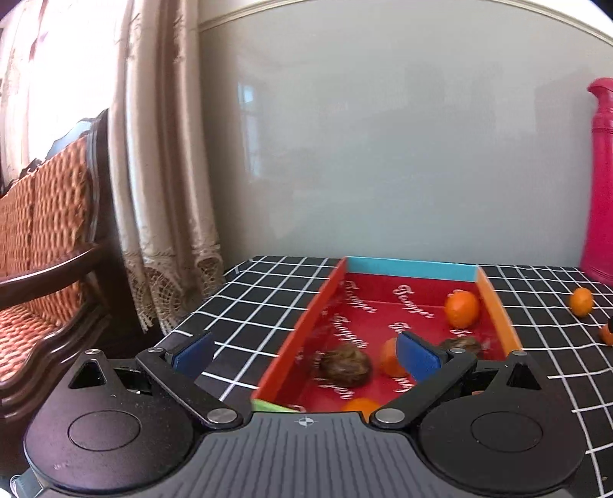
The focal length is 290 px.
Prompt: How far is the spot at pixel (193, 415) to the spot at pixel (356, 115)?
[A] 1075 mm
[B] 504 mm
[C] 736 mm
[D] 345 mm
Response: [B]

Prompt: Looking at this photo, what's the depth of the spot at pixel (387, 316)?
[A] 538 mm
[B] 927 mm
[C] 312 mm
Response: [C]

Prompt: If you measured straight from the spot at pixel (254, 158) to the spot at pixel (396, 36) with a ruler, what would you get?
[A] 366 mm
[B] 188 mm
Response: [A]

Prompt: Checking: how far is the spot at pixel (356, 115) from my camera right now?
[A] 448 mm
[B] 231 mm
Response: [A]

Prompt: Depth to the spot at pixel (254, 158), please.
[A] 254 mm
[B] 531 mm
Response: [B]

